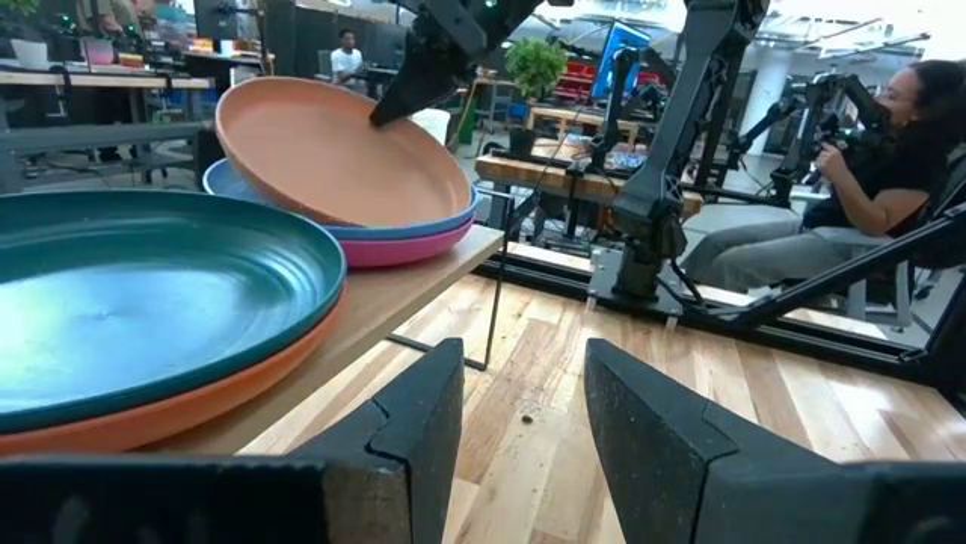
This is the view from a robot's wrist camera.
**What distance is the dark teal plate at (166, 284) from the camera at? [centimeters] Round it.**
The camera is 24 centimeters from the dark teal plate at (166, 284).

**Need depth of the pink plate at (370, 254) from the camera. [centimeters] Round it.**
The pink plate at (370, 254) sits about 31 centimeters away.

**Would the gripper still be short of the blue plate at (222, 182) after advancing 12 centimeters in the direction it points? Write 1 for yes and 0 for no.**
1

